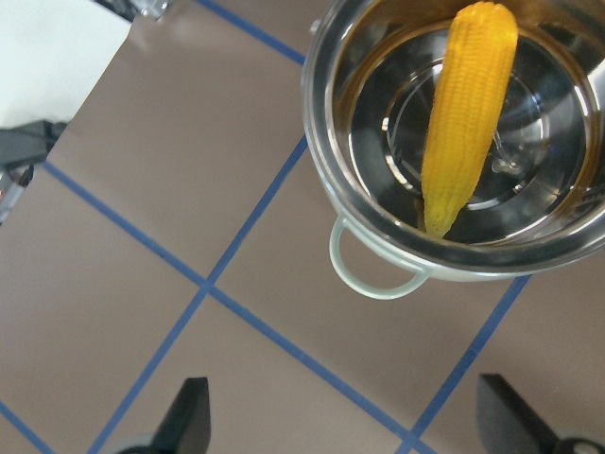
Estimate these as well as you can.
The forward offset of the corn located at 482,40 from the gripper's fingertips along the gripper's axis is 17.4 centimeters.
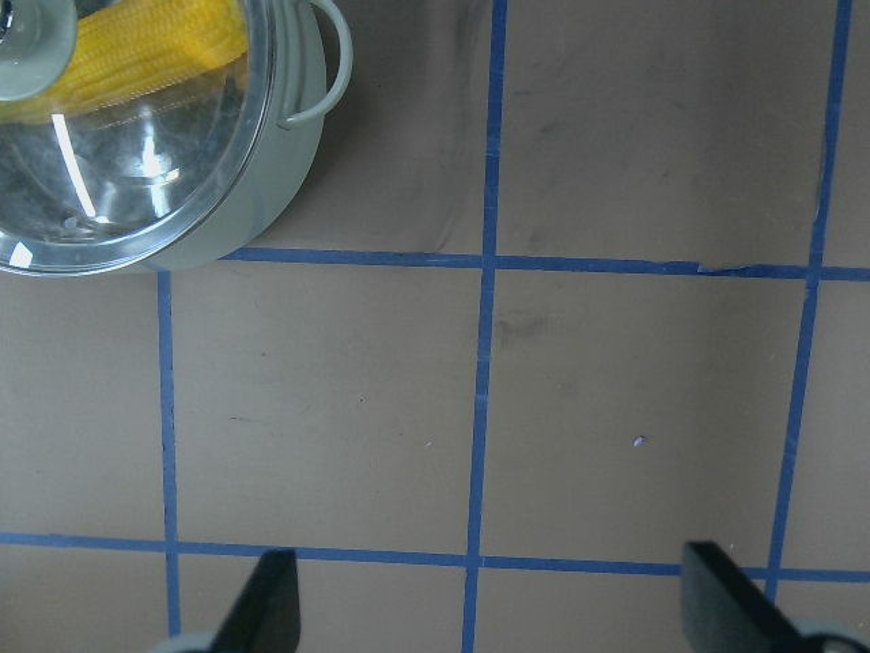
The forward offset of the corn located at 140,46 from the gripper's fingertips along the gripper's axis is 21.7 centimeters.
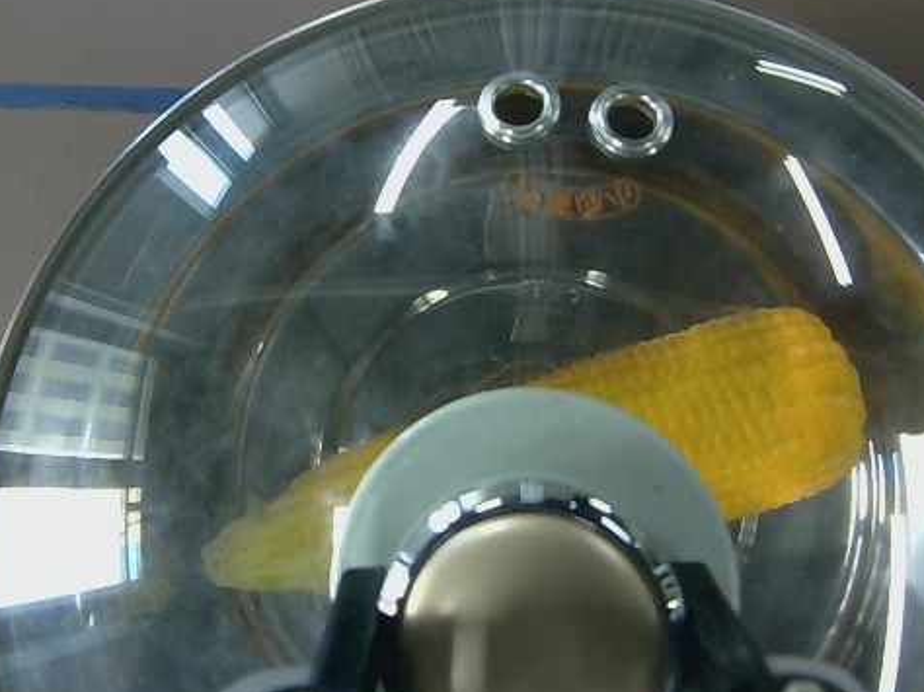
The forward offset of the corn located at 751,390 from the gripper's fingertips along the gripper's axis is 6.3 centimeters.
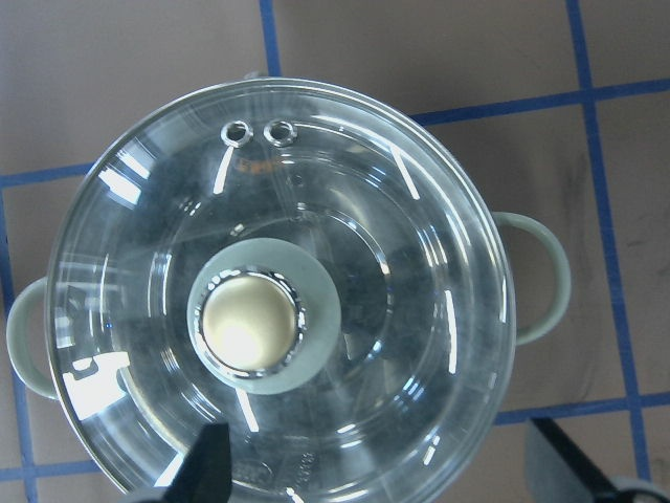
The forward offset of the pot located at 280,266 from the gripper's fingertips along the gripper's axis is 5.8 centimeters.
